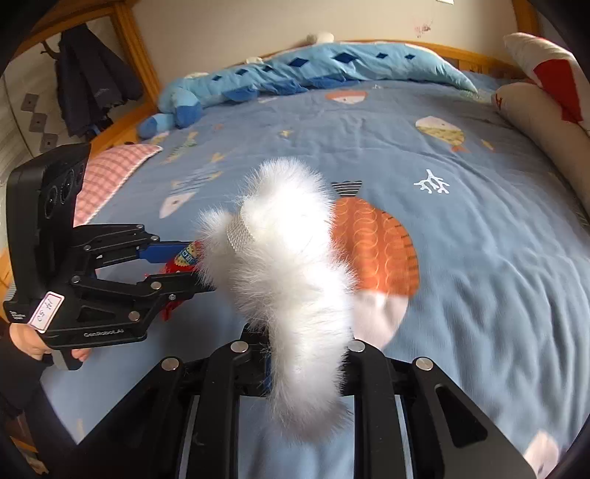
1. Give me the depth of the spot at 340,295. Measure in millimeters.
78 mm
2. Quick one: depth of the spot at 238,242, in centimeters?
9.0 cm
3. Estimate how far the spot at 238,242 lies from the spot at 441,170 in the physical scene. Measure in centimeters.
31.0 cm
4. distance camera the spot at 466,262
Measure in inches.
6.6 in
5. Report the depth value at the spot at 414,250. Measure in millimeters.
193 mm
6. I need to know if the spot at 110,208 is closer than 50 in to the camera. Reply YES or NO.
YES
